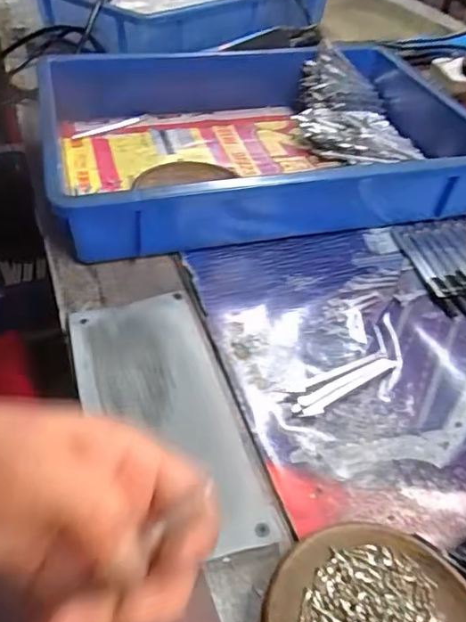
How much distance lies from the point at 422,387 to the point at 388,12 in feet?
2.79

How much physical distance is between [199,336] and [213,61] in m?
0.37

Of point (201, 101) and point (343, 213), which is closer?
point (343, 213)

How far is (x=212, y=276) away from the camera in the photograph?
45.8 centimetres

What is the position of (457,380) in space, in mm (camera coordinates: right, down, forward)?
(166, 50, 406)

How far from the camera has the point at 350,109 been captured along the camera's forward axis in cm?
61.6

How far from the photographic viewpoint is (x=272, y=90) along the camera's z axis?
64.3cm

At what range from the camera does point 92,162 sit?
54.1 cm

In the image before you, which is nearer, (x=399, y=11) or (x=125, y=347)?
(x=125, y=347)

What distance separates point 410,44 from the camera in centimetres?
74.4

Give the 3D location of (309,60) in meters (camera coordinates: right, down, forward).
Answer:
(0.093, -0.305, 0.628)

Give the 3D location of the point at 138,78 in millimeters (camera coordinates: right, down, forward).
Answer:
(-112, -275, 605)

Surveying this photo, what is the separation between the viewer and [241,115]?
25.75 inches

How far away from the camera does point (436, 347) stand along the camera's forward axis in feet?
1.40

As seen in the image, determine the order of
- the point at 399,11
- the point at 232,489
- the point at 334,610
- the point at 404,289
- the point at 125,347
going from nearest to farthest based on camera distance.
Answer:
1. the point at 334,610
2. the point at 232,489
3. the point at 125,347
4. the point at 404,289
5. the point at 399,11

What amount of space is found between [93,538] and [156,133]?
501 millimetres

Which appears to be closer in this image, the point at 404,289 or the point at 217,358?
the point at 217,358

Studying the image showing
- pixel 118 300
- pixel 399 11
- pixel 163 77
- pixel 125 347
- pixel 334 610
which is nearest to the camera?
pixel 334 610

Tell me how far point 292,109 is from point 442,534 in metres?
0.51

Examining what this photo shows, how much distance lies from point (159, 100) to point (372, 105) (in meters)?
0.26

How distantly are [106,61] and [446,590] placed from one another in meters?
0.57

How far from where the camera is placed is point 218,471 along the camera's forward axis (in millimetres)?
336

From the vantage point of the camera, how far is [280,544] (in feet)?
1.01
